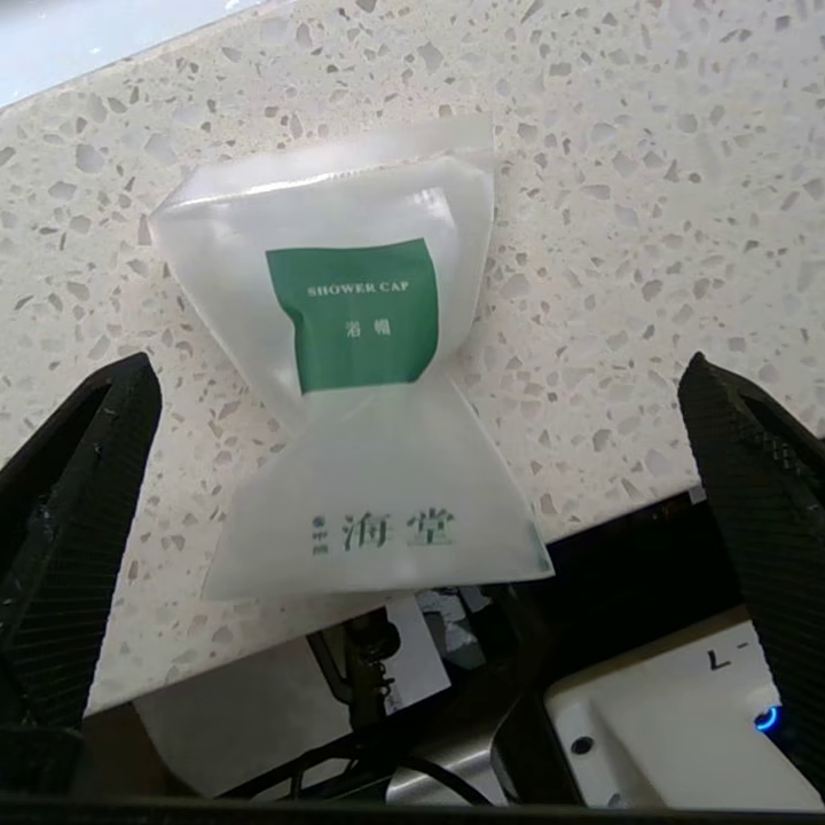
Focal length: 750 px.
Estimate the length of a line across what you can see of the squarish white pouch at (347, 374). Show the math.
True size ≈ 8.5 cm
Endpoints: (316, 146), (378, 590)
Size in the image = √((378 - 316)² + (590 - 146)²) = 448 px
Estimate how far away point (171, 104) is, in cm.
14.7
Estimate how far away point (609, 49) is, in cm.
14.8
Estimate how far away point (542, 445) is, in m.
0.167
